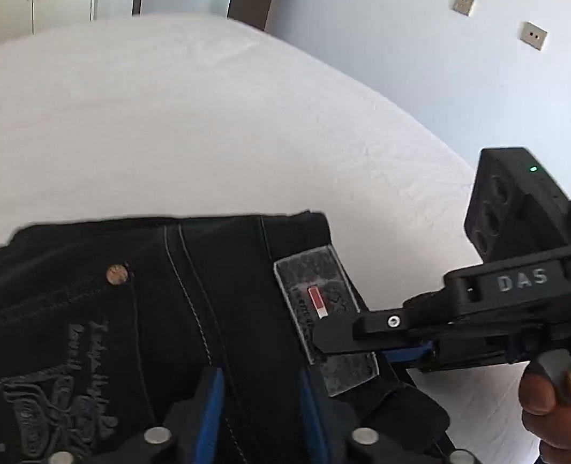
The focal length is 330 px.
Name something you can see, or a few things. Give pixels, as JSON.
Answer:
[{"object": "grey waist label", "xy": [324, 314]}, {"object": "white bed", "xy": [132, 132]}]

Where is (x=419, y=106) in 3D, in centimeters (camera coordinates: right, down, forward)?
(64.1, -61.6, 140.9)

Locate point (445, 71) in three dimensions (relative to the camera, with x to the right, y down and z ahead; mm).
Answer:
(720, -744, 1235)

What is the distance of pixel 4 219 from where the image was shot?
0.650ft

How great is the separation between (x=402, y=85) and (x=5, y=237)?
5.486 ft

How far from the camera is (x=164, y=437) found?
0.07m

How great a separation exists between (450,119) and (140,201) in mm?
1438

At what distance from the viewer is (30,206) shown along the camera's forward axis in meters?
0.22

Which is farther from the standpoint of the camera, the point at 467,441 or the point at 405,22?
the point at 405,22

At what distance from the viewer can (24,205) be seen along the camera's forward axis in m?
0.21

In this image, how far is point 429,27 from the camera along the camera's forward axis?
47.81 inches

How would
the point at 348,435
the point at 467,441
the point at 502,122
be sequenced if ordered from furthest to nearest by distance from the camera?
the point at 502,122
the point at 467,441
the point at 348,435

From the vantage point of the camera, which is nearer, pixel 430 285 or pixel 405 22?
pixel 430 285

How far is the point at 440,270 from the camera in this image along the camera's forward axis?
0.27 meters

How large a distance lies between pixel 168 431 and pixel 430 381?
7.21 inches

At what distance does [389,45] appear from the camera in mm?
1437

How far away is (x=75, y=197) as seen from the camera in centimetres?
23.3

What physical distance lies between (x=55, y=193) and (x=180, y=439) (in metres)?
0.25
